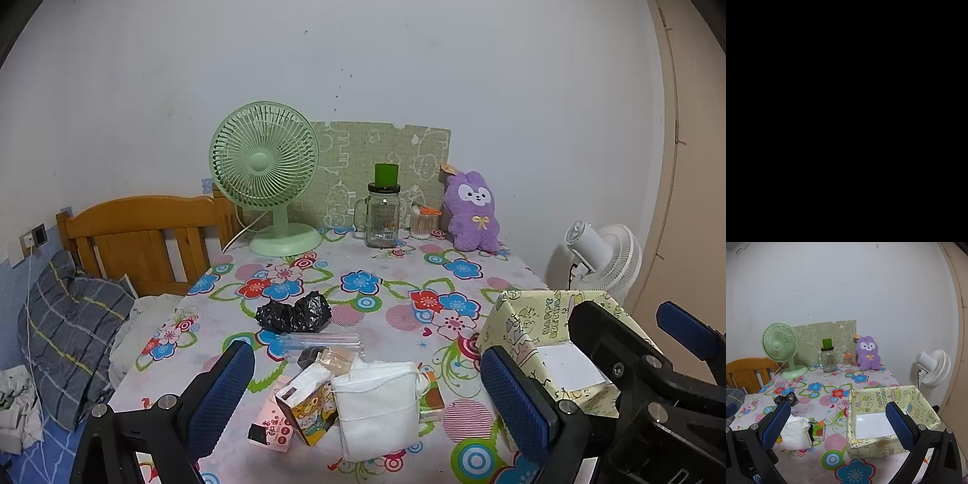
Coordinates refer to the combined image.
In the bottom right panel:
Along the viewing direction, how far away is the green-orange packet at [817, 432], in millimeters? 248 millimeters
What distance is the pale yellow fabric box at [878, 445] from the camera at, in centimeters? 15.8 centimeters
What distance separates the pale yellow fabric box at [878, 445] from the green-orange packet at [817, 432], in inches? 6.4 inches
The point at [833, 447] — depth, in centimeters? 22.5 centimeters
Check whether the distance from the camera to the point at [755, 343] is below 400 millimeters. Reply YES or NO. NO
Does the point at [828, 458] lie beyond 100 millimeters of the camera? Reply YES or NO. YES
